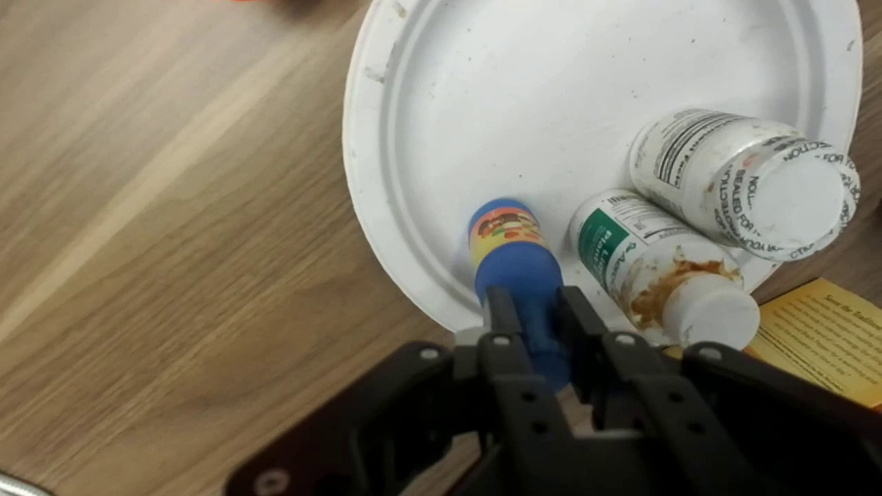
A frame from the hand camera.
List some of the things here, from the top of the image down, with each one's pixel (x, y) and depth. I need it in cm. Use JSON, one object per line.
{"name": "white plate", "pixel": [452, 107], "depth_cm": 22.2}
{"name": "white pill bottle", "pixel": [767, 189], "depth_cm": 15.6}
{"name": "white pill bottle", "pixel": [675, 285], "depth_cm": 16.6}
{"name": "yellow paper packet", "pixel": [819, 332], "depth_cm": 23.7}

